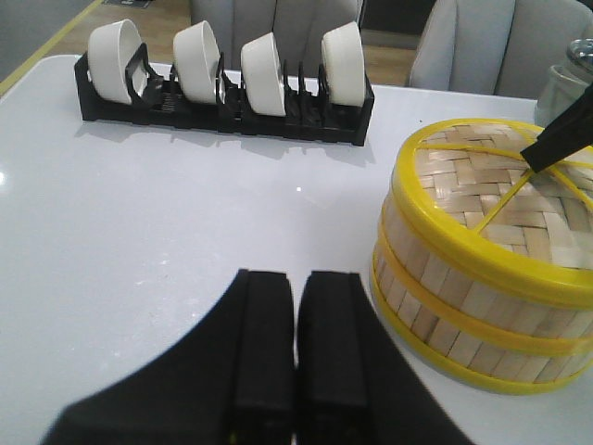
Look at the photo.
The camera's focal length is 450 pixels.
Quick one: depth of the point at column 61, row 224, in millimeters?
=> The camera is 477 millimeters from the point at column 61, row 224.
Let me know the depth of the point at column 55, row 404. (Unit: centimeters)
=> I'd estimate 33.4 centimeters.
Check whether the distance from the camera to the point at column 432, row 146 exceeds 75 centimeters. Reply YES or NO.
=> NO
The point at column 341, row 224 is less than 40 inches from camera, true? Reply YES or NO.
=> YES
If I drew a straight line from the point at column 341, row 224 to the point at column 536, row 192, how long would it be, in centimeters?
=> Around 23.2 centimeters, point to point.
